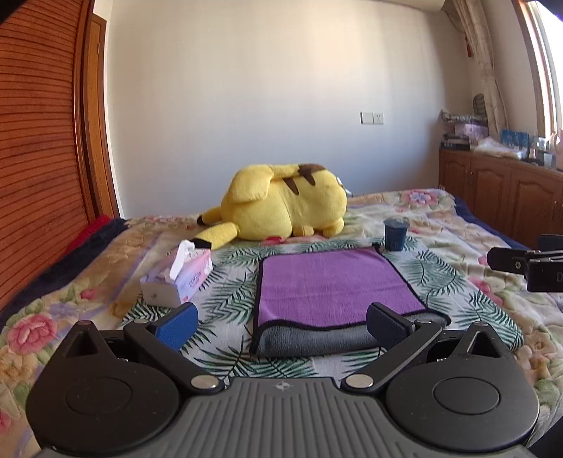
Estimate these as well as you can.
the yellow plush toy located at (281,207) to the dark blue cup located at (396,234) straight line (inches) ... 13.0
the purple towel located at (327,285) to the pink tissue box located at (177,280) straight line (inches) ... 10.7
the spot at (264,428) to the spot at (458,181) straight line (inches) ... 78.4
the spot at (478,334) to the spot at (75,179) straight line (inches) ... 40.8
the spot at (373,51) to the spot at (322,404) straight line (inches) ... 80.9
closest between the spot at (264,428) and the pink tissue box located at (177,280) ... spot at (264,428)
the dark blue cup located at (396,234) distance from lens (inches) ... 23.2
